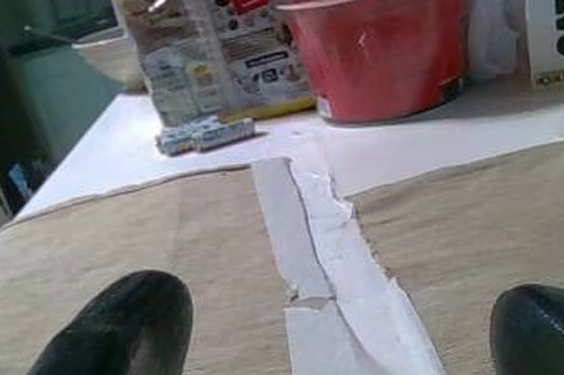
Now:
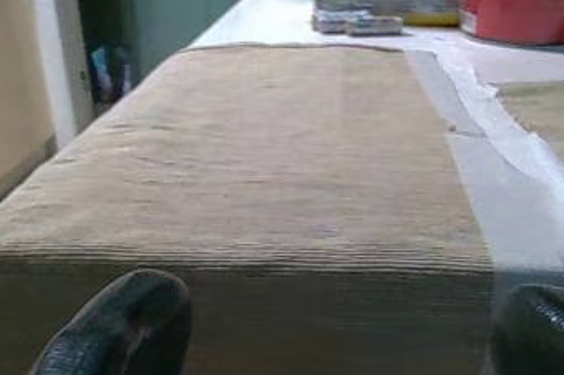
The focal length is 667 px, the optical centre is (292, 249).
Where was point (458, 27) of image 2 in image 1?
[316, 111]
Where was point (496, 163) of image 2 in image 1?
[343, 355]
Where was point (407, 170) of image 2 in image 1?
out of view
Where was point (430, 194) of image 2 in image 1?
out of view
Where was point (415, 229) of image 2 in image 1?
out of view
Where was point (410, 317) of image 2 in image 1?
out of view
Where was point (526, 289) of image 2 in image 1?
on the gripper
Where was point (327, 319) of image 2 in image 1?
out of view
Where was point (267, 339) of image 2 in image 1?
out of view
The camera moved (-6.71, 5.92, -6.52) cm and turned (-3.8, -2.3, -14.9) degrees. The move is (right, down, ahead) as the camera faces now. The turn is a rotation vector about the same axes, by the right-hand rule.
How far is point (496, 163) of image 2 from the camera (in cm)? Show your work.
Same point in image 1: (343, 355)
Lens distortion: small
Corrected for the turn = (343, 355) rotated by (3.8, 2.3, 14.9) degrees = (346, 324)
Disparity in y = 324 − 163 = 161 px
Pixels from centre = 324 − 249 = 75 px
Depth = (focal length × move down − pixels from centre × move ahead) / disparity = (667 × 5.92 − 75 × (-6.52)) / 161 = (3948.64 − (-489)) / 161 = 4437.64 / 161 = 27.6 cm
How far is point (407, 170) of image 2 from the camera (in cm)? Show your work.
Same point in image 1: out of view, so can't triangulate
Depth by eye ≈ 26.7 cm
